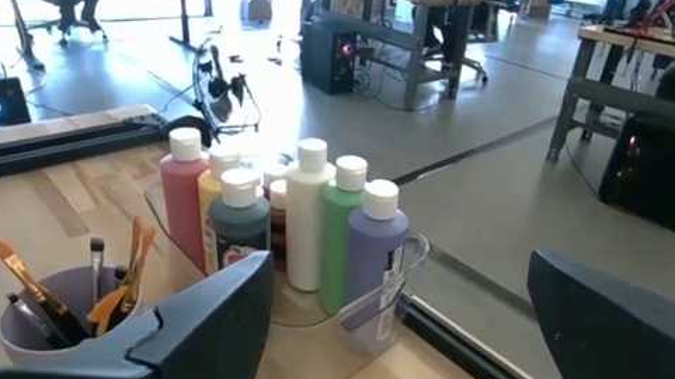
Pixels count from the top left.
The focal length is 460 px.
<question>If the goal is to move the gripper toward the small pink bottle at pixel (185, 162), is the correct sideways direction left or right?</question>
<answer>left</answer>
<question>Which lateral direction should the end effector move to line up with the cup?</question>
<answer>left</answer>
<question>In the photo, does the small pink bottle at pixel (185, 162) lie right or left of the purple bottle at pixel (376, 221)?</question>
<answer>left</answer>
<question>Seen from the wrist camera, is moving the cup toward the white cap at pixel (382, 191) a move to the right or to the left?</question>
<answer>right</answer>
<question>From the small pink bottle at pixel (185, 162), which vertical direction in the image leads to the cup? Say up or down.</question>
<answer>down</answer>
